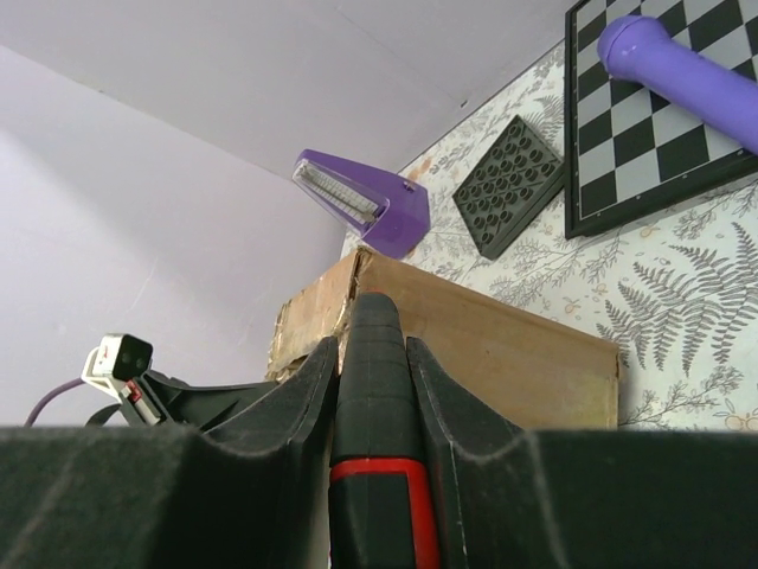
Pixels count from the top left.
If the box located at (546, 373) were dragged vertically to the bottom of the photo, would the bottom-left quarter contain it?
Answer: no
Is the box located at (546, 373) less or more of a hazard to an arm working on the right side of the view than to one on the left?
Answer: more
